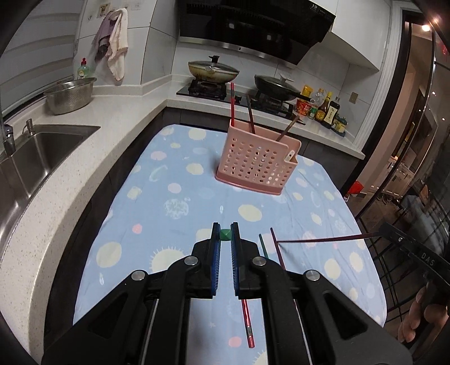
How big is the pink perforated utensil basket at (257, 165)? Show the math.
Real size ≈ 16.0 cm
Edge pixels: (250, 190), (267, 129)
Size in the image = √((267 - 250)² + (190 - 129)²) = 63 px
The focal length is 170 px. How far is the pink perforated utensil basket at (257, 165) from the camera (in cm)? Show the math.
Distance from the camera = focal length · real size / size in the image = 170 · 16.0 / 63 = 43.2 cm
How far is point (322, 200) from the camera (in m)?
0.485
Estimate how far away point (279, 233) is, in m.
0.350
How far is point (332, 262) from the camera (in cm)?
31.1
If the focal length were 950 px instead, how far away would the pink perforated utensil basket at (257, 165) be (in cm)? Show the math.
Distance from the camera = focal length · real size / size in the image = 950 · 16.0 / 63 = 241.3 cm
